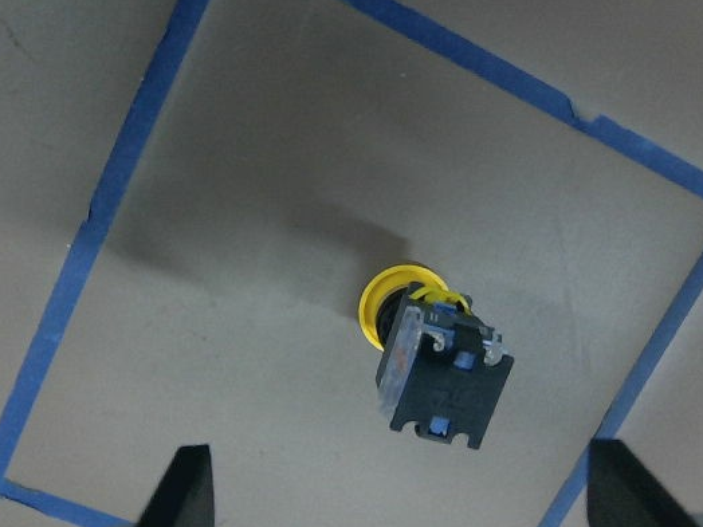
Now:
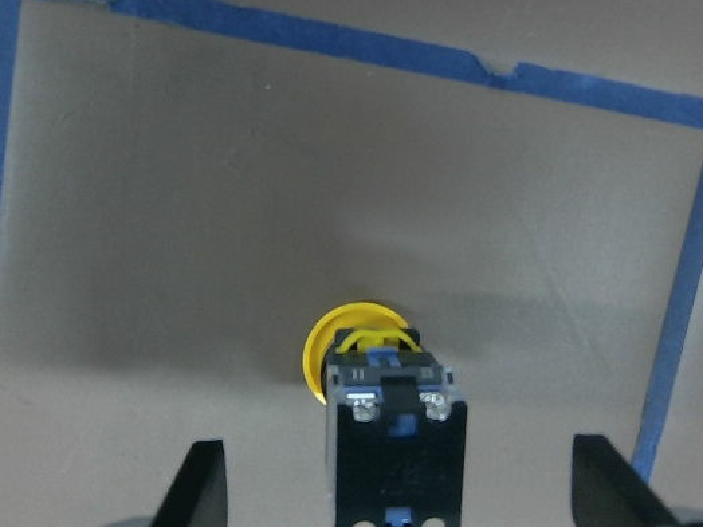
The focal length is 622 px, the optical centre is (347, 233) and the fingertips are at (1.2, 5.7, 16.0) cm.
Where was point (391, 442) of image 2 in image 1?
[453, 370]
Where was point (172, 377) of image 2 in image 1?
[252, 283]
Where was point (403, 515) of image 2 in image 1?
[442, 425]
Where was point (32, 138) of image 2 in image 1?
[206, 59]
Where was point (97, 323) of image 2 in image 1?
[207, 223]
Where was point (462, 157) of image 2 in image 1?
[532, 175]
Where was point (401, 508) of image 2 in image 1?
[443, 420]
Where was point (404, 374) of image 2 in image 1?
[471, 326]
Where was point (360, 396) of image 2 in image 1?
[438, 333]
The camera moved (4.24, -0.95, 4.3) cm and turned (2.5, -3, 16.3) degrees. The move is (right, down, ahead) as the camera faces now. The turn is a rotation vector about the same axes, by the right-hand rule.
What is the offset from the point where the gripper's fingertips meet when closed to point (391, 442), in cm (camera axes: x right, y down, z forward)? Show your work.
Same point in image 1: (453, 370)
Lens distortion: small
With the camera's turn undone = (453, 370) rotated by (-2.5, 3, -16.3) degrees = (527, 359)
Disparity in x = 527 - 391 = 136 px
Pixels from centre = 527 - 347 = 180 px
Depth = (focal length * move right - pixels from centre * move ahead) / disparity = (622 * 4.24 - 180 * 4.3) / 136 = (2637.28 - 774) / 136 = 1863.28 / 136 = 13.7 cm
Right of the camera = (x - centre x) * depth / focal length = (391 - 347) * 13.7 / 622 = 1.0 cm
Down from the camera = (y - centre y) * depth / focal length = (442 - 233) * 13.7 / 622 = 4.6 cm
Offset = (right, down, depth) - fingertips = (1.0, 4.6, 13.7) - (1.2, 5.7, 16.0) = (-0.2, -1.1, -2.3) cm
Between the fingers? maybe
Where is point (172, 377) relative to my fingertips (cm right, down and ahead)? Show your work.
Same point in image 1: (252, 283)
Lens distortion: small
With the camera's turn undone = (252, 283) rotated by (-2.5, 3, -16.3) degrees = (306, 330)
Disparity in x = 306 - 172 = 134 px
Pixels from centre = 306 - 347 = -41 px
Depth = (focal length * move right - pixels from centre * move ahead) / disparity = (622 * 4.24 - (-41) * 4.3) / 134 = (2637.28 - (-176.3)) / 134 = 2813.58 / 134 = 21.0 cm
Right of the camera = (x - centre x) * depth / focal length = (172 - 347) * 21.0 / 622 = -5.9 cm
Down from the camera = (y - centre y) * depth / focal length = (377 - 233) * 21.0 / 622 = 4.9 cm
Offset = (right, down, depth) - fingertips = (-5.9, 4.9, 21.0) - (1.2, 5.7, 16.0) = (-7.1, -0.8, 5.0) cm
Between the fingers? no
